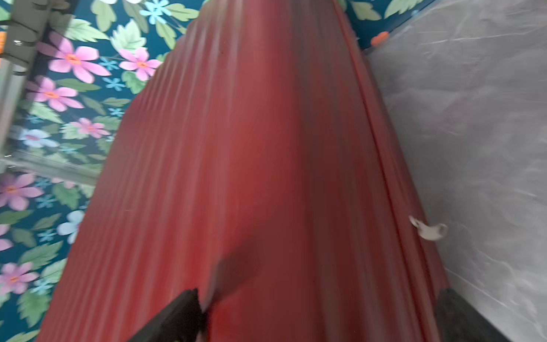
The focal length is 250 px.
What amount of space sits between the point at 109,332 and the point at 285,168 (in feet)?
0.534

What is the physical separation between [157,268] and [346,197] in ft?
0.388

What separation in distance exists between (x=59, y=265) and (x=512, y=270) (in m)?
0.975

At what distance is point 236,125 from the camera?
14.1 cm

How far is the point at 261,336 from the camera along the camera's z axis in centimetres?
9.2

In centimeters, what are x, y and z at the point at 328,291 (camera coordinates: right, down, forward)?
(2.4, 4.7, 10.3)

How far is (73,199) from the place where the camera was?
0.842 meters

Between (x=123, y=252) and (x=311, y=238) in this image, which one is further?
(x=123, y=252)

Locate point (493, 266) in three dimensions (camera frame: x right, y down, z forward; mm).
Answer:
(212, 87, 211)

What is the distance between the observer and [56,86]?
58.2 centimetres

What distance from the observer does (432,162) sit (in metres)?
0.281

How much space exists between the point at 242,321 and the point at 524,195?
27.9cm

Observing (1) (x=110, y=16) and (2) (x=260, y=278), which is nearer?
(2) (x=260, y=278)

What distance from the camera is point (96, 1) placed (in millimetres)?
429

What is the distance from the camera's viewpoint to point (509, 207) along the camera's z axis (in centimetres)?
21.2

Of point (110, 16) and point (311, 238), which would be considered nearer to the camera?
point (311, 238)

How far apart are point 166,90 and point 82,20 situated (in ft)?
0.948

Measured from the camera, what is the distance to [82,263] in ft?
0.990

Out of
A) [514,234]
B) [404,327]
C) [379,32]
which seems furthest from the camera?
[379,32]

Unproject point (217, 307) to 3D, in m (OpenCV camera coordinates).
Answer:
(-0.020, 0.049, 0.103)

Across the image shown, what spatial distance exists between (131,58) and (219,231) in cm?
51.8

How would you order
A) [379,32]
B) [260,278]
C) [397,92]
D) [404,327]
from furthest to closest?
[379,32] > [397,92] > [404,327] > [260,278]

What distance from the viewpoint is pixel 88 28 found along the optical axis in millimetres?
469
